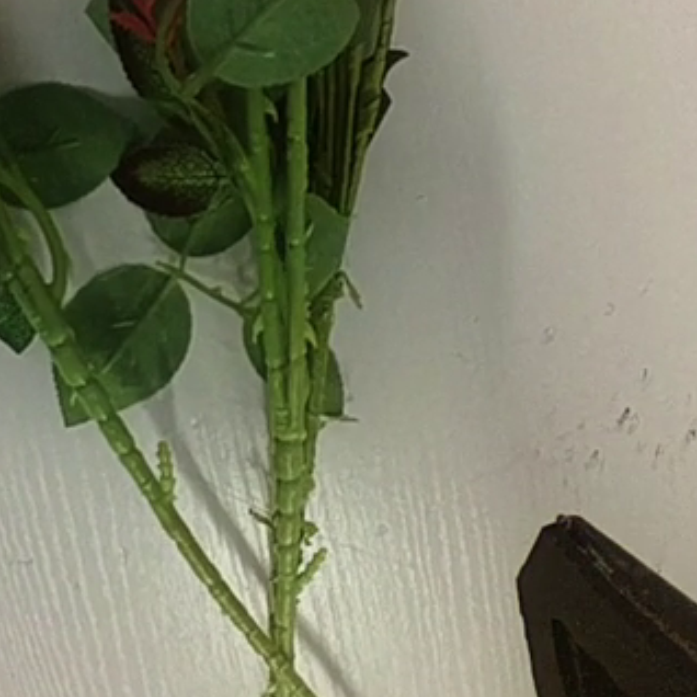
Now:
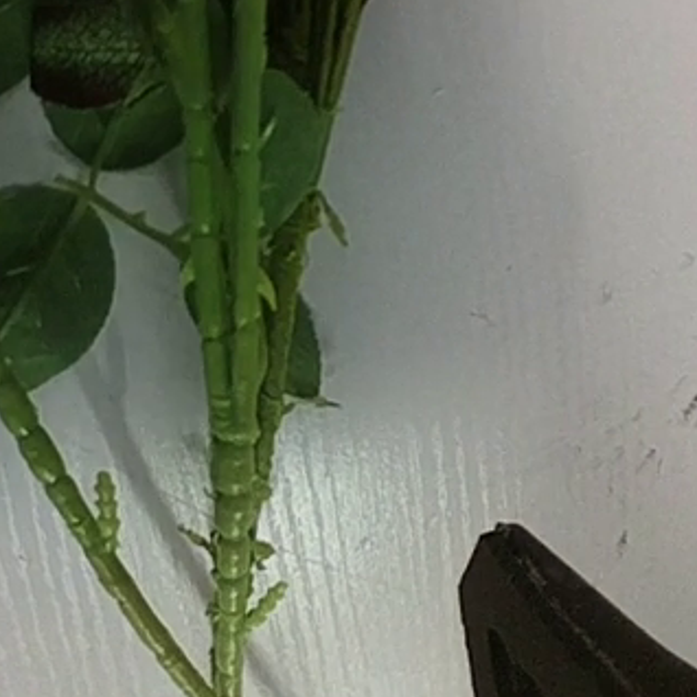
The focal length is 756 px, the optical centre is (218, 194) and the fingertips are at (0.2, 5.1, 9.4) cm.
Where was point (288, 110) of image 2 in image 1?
[321, 218]
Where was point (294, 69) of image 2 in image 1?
[323, 191]
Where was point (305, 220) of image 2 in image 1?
[334, 291]
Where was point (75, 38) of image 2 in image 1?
[171, 169]
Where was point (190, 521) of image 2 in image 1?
[250, 514]
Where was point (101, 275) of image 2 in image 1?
[182, 330]
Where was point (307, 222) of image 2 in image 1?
[335, 292]
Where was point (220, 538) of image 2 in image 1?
[277, 513]
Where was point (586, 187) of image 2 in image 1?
[532, 259]
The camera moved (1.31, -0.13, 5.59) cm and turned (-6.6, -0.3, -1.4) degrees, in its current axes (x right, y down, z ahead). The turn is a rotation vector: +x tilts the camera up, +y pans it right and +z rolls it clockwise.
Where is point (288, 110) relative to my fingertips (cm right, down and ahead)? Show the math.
Match in image 1: (321, 218)
Lens distortion: small
Corrected for the turn = (321, 218) rotated by (6.6, 0.3, 1.4) degrees = (326, 133)
Parallax in x = 326 − 288 = 38 px
Pixels from centre = 326 − 218 = 108 px
Depth = (focal length × move right − pixels from centre × move ahead) / parallax = (756 × 1.31 − 108 × 5.59) / 38 = (990.36 − 603.72) / 38 = 386.64 / 38 = 10.2 cm
Right of the camera = (x − centre x) × depth / focal length = (288 − 218) × 10.2 / 756 = 0.9 cm
Down from the camera = (y − centre y) × depth / focal length = (110 − 194) × 10.2 / 756 = -1.1 cm
From the fingertips = (right, down, depth) − fingertips = (0.9, -1.1, 10.2) − (0.2, 5.1, 9.4) = (0.7, -6.2, 0.8) cm
Between the fingers? no
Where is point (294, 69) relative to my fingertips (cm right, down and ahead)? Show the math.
Match in image 1: (323, 191)
Lens distortion: small
Corrected for the turn = (323, 191) rotated by (6.6, 0.3, 1.4) degrees = (329, 106)
Parallax in y = 106 − 69 = 37 px
Pixels from centre = 106 − 194 = -88 px
Depth = (focal length × move down − pixels from centre × move ahead) / parallax = (756 × (-0.13) − (-88) × 5.59) / 37 = (-98.28 − (-491.92)) / 37 = 393.64 / 37 = 10.6 cm
Right of the camera = (x − centre x) × depth / focal length = (294 − 218) × 10.6 / 756 = 1.1 cm
Down from the camera = (y − centre y) × depth / focal length = (69 − 194) × 10.6 / 756 = -1.8 cm
From the fingertips = (right, down, depth) − fingertips = (1.1, -1.8, 10.6) − (0.2, 5.1, 9.4) = (0.9, -6.9, 1.2) cm
Between the fingers? no
